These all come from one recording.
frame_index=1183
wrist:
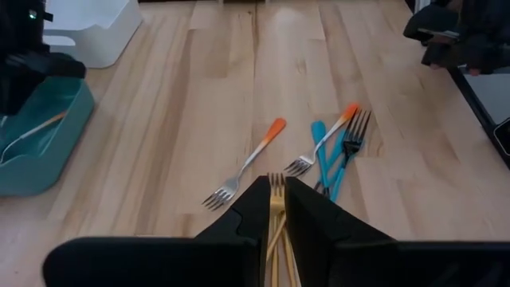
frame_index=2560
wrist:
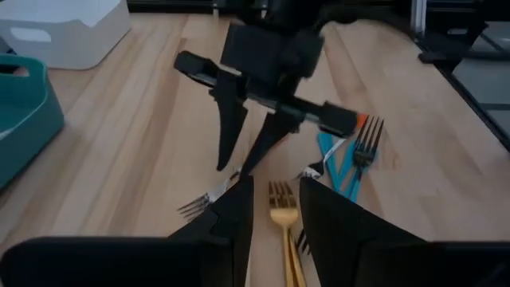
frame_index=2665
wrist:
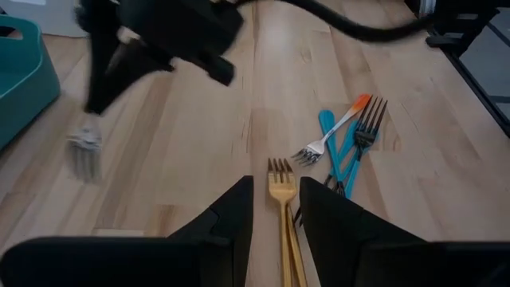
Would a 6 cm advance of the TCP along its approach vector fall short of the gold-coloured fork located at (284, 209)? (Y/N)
Y.
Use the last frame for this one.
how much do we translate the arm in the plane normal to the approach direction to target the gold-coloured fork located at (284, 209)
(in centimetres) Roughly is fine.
right 2 and down 9
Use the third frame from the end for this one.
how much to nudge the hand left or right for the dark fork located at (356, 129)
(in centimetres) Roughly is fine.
right 13
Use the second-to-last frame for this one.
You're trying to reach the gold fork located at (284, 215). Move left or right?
right
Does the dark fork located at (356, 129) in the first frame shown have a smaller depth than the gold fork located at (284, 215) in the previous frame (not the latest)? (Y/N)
N.
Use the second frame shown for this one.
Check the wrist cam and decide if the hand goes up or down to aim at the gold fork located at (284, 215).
down
